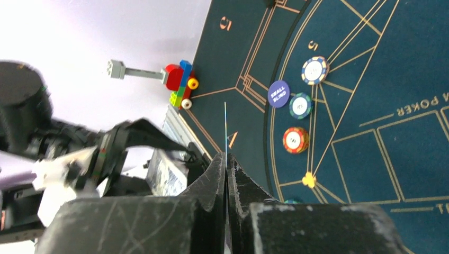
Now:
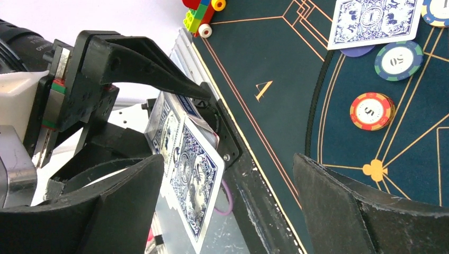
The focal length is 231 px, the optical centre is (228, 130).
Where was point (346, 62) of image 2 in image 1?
[276, 111]
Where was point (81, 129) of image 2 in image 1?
[107, 178]
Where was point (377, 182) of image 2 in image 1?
[313, 188]
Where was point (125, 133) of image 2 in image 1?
[133, 179]
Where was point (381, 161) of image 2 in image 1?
[310, 172]
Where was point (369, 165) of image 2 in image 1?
[305, 177]
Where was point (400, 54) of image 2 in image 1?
[300, 101]
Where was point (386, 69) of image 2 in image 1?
[296, 112]
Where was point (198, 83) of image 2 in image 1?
[186, 144]
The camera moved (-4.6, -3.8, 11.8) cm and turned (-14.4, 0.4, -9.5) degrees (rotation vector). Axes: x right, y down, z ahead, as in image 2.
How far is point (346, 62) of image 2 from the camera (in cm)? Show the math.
Match in image 1: (276, 111)
Lens distortion: small
With the camera's turn undone = (276, 111) rotated by (14.4, -0.4, 9.5) degrees = (284, 59)
Parallax in x = 284 - 346 = -62 px
Pixels from centre = 284 - 228 = 56 px
Depth = (focal length · move right - pixels from centre · move ahead) / parallax = (231 · (-4.6) - 56 · 11.8) / (-62) = (-1062.6 - 660.8) / (-62) = -1723.4 / (-62) = 27.8 cm
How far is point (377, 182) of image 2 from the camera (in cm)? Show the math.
Match in image 1: (313, 188)
Lens distortion: small
With the camera's turn undone = (313, 188) rotated by (14.4, -0.4, 9.5) degrees = (302, 141)
Parallax in x = 302 - 377 = -75 px
Pixels from centre = 302 - 228 = 74 px
Depth = (focal length · move right - pixels from centre · move ahead) / parallax = (231 · (-4.6) - 74 · 11.8) / (-75) = (-1062.6 - 873.2) / (-75) = -1935.8 / (-75) = 25.8 cm
